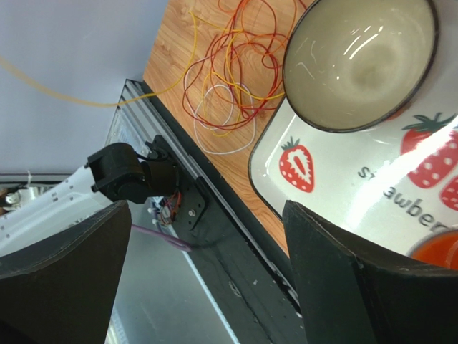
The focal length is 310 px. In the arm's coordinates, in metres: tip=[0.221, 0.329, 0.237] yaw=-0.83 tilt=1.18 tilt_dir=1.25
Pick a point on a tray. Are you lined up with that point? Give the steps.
Tray: at (393, 191)
Where the gripper would land if lowered vertically: (388, 196)
Offset right in the image ≈ 0.004 m
Offset up in the image ≈ 0.004 m
Image right, in the arm's axes = (cos(yaw), sin(yaw)) = (cos(-0.83), sin(-0.83)) = (0.675, -0.738)
Image up, in the arm's axes = (-sin(yaw), cos(yaw)) = (0.738, 0.675)
Move = offset right · image right + offset up · image up = 0.004 · (0.675, -0.738) + 0.004 · (0.738, 0.675) = (0.006, 0.000) m
Goal = tip + move = (0.221, 0.329) + (0.006, 0.000) = (0.227, 0.329) m
Length of the move = √(0.006² + 0.000²) = 0.006 m
Lined up (within 0.02 m)? 0.006 < 0.02, so yes
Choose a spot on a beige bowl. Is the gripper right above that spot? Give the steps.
Beige bowl: at (360, 51)
Where the gripper would land if lowered vertically: (388, 196)
Offset right in the image ≈ -0.013 m
Offset up in the image ≈ 0.140 m
Image right, in the arm's axes = (cos(yaw), sin(yaw)) = (cos(-0.83), sin(-0.83)) = (0.675, -0.738)
Image up, in the arm's axes = (-sin(yaw), cos(yaw)) = (0.738, 0.675)
Move = offset right · image right + offset up · image up = -0.013 · (0.675, -0.738) + 0.140 · (0.738, 0.675) = (0.095, 0.104) m
Goal = tip + move = (0.221, 0.329) + (0.095, 0.104) = (0.316, 0.433) m
Length of the move = √(0.095² + 0.104²) = 0.141 m
Lined up (within 0.02 m)? 0.141 ≥ 0.02, so no
